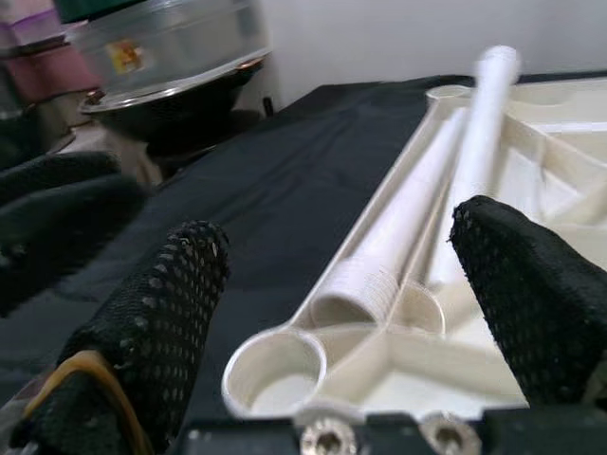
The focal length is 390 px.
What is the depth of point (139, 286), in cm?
6.7
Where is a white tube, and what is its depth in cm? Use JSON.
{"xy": [481, 122], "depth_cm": 35.8}
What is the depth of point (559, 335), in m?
0.062
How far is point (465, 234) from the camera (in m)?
0.095
